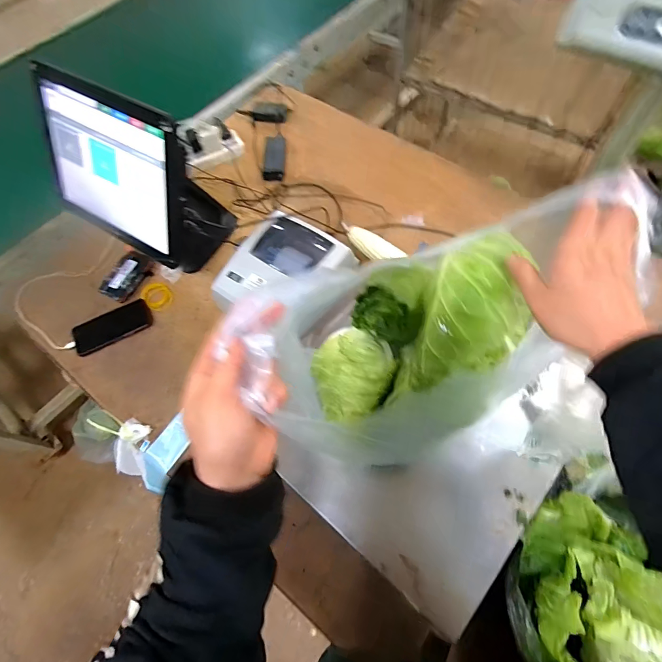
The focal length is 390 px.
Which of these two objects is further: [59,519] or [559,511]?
[59,519]

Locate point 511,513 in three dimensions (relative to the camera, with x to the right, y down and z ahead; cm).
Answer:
(25.0, 25.3, 54.0)

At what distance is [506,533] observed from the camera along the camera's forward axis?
1.748 feet

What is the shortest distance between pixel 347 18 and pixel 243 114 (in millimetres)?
608

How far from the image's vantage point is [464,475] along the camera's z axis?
1.843 feet

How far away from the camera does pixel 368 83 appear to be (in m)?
2.21

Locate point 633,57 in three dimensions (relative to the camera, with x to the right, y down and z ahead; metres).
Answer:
(0.281, -0.253, 0.360)

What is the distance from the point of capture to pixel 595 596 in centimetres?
48.5

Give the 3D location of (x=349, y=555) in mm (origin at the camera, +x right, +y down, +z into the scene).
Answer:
(31, 378, 653)

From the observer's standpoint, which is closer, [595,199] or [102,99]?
[595,199]

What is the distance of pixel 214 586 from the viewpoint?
0.991 ft

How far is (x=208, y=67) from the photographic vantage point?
5.338ft

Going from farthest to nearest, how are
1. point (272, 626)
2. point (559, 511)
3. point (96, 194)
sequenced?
point (272, 626), point (96, 194), point (559, 511)

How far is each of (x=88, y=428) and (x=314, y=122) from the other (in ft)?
4.25

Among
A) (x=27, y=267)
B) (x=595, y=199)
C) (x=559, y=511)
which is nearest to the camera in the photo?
(x=595, y=199)

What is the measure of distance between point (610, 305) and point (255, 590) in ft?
1.31

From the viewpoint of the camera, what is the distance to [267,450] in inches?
12.89

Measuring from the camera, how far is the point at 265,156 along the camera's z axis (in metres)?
1.01

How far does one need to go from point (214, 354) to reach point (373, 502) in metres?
0.35

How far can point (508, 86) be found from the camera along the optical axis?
1181mm

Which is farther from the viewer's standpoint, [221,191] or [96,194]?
[221,191]

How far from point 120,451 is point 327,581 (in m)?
0.47

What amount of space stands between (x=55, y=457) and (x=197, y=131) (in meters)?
1.22
